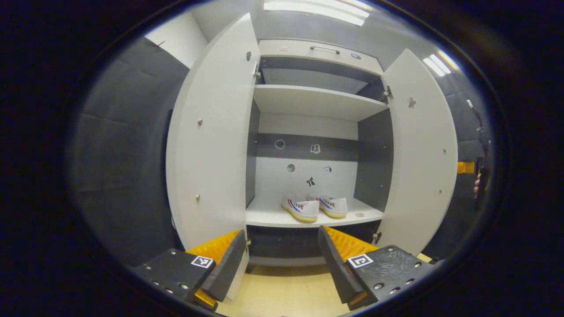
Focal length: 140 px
Is it pixel (298, 244) or pixel (366, 100) that's closer to the camera?
A) pixel (366, 100)
B) pixel (298, 244)
-> A
If I'm looking through this camera, how far away is pixel (338, 163)?
A) 0.610 metres
B) 0.115 metres
C) 0.349 metres
D) 0.200 metres
-> A
distance from camera to pixel (282, 169)?
A) 0.619 metres
B) 0.355 metres
-> A
Guess how far pixel (324, 131) is from the lens.
A) 0.607 metres
B) 0.402 metres
C) 0.918 metres
-> A
What distance separates pixel (265, 250) from the camera?
A) 1.507 metres
B) 0.604 metres
C) 0.954 metres
D) 0.382 metres
-> D
From this vantage point, how far off is pixel (359, 160)?
A) 0.598 metres
B) 0.105 metres
C) 0.188 metres
D) 0.335 metres
-> A
how far between pixel (366, 100) and pixel (265, 250)
A) 0.658 metres
B) 0.260 metres
C) 0.413 metres
-> A
